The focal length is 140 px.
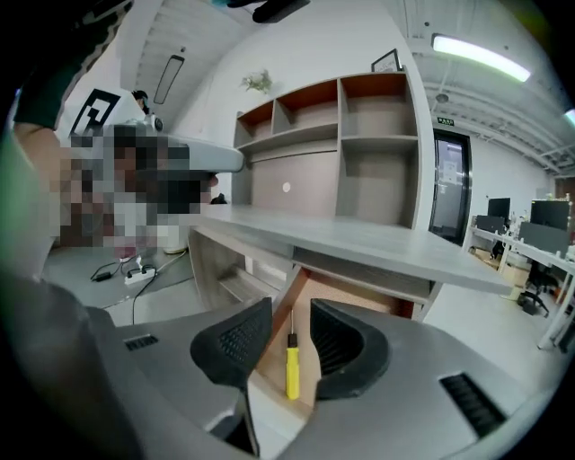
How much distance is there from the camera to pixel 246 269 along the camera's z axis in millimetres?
924

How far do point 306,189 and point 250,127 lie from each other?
601 millimetres

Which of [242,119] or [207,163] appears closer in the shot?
[207,163]

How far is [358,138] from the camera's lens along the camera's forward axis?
1.188 ft

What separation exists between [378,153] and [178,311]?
1.30 metres

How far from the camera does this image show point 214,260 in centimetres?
70.6

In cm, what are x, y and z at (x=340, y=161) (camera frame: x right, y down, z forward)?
(17.0, -24.4, 42.8)

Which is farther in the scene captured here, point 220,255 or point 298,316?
point 220,255

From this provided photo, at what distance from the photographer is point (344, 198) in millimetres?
506

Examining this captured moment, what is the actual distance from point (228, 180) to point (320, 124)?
83.7cm

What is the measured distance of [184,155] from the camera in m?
0.09

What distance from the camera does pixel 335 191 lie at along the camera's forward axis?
0.44 m

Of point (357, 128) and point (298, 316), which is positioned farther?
point (357, 128)

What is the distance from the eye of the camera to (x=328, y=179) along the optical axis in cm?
57.1

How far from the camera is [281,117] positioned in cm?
56.0

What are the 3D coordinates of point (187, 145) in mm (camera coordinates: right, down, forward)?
(-86, -70, 83)

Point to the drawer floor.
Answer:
(306,358)

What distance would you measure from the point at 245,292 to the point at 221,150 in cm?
71.9
